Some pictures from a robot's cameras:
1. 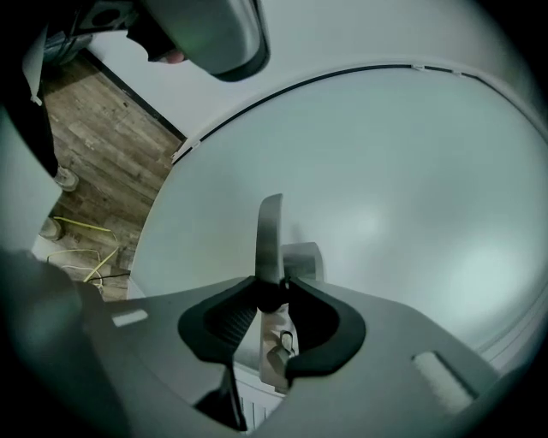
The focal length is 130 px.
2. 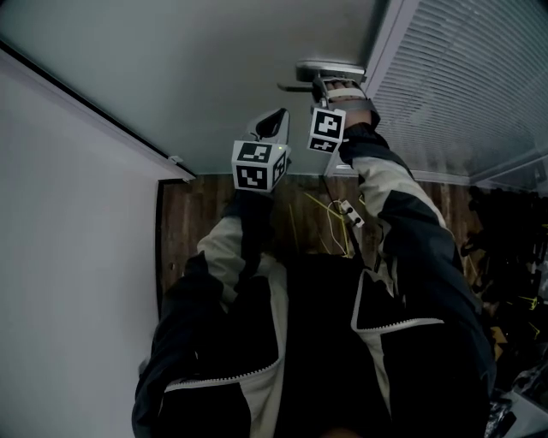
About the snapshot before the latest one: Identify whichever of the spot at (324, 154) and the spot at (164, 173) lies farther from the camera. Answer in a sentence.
Between the spot at (324, 154) and the spot at (164, 173), the greater distance from the camera belongs to the spot at (164, 173).
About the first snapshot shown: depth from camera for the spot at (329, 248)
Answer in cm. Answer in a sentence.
Seen from the camera, the spot at (329, 248) lies at a depth of 16 centimeters.
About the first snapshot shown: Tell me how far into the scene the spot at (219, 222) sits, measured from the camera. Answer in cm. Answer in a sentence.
The distance between the lens and the spot at (219, 222) is 31 centimeters.
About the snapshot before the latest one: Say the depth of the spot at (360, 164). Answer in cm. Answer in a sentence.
From where the picture was taken, the spot at (360, 164) is about 19 centimeters away.
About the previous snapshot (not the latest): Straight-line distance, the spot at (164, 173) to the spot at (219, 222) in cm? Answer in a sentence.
A straight line from the spot at (164, 173) to the spot at (219, 222) would be 94 centimeters long.
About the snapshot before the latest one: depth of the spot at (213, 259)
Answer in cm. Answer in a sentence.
Seen from the camera, the spot at (213, 259) lies at a depth of 27 centimeters.
